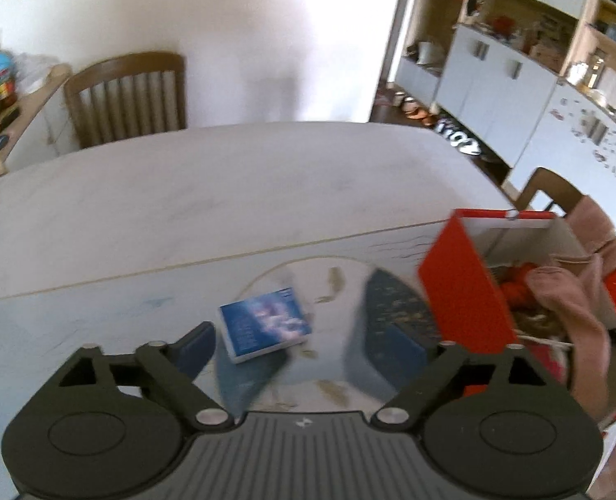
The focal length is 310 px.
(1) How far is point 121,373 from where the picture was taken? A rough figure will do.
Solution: 8 centimetres.
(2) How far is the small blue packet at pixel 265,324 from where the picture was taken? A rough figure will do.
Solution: 27 centimetres.
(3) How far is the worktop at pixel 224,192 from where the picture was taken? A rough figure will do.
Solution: 41 centimetres.
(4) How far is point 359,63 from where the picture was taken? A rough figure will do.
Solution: 115 centimetres.
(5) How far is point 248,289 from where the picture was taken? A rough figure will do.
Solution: 32 centimetres.
